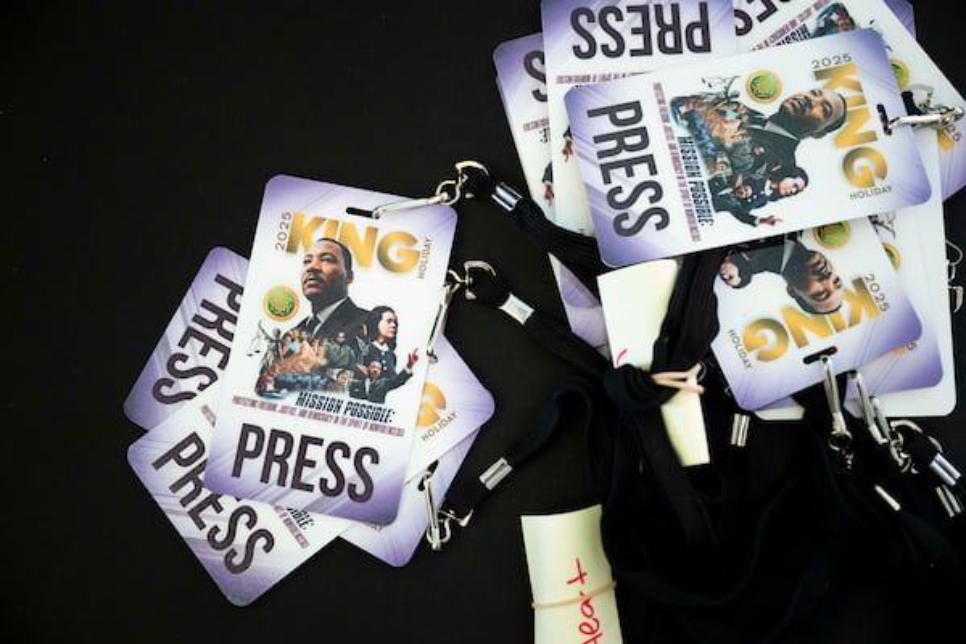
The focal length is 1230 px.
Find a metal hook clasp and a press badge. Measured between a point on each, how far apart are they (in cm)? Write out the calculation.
Metal hook clasp: pixel (440, 195), depth: about 34.5 cm
Press badge: pixel (744, 148), depth: about 33.2 cm
Gap in the image plane: about 8.3 cm
Depth gap = 34.5 - 33.2 = 1.3 cm
Distance = sqrt(gap in the image plane^2 + depth gap^2) = sqrt(8.3^2 + 1.3^2) = 8.4 cm
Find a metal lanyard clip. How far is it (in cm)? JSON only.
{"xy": [838, 416], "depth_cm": 32.4}
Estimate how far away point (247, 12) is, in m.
0.365
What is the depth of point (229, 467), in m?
0.340
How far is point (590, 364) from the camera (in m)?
0.331
